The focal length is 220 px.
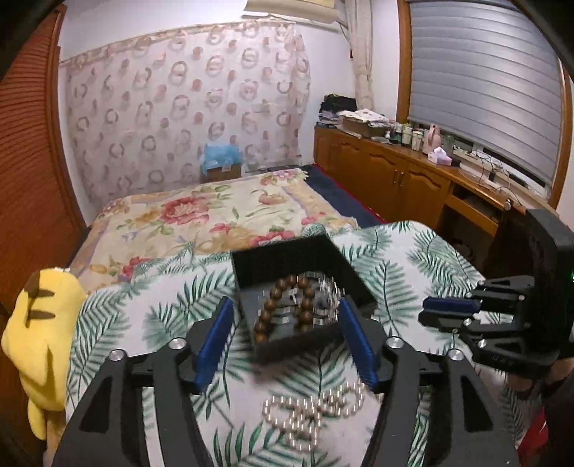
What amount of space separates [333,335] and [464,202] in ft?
4.060

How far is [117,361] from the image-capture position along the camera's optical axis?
0.175 ft

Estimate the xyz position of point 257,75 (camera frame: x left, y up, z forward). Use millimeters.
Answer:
(259, 1510, 1536)

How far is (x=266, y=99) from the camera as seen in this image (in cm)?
169.6

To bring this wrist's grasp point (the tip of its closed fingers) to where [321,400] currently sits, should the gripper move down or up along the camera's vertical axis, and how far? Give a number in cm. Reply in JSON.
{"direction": "down", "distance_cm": 11.1}

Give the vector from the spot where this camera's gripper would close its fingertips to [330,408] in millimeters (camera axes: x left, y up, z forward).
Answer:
(-41, -117, 31)

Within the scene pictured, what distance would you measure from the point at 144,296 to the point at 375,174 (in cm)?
164.5

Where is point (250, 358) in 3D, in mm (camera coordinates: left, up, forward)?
(39, -120, 209)

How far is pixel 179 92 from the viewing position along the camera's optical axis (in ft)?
4.480

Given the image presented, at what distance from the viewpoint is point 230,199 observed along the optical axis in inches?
44.33

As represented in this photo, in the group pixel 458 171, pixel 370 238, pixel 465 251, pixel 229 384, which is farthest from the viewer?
pixel 465 251

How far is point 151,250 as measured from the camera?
763 millimetres

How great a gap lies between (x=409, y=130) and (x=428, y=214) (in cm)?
76.0

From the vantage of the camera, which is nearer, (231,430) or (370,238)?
(231,430)

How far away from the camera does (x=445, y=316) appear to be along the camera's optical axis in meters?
0.147

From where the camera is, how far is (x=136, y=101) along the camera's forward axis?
4.011 ft

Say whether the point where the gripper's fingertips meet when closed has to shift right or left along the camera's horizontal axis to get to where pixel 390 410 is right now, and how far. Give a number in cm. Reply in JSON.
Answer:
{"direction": "right", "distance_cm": 2.9}

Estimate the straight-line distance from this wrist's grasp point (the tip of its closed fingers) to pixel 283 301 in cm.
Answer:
11.0

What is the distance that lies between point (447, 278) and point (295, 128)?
79.61 inches

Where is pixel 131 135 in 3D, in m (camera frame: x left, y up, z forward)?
(1.321, 0.931, 1.366)

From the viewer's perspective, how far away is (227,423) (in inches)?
5.89

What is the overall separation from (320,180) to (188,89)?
54.50 inches

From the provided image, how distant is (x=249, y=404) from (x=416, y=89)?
2.163 m

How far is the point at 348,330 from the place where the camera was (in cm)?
9.6

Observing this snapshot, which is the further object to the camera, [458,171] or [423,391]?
[458,171]

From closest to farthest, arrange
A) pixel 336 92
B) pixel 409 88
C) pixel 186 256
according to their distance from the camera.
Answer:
pixel 186 256 < pixel 409 88 < pixel 336 92

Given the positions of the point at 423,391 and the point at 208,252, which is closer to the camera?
the point at 423,391
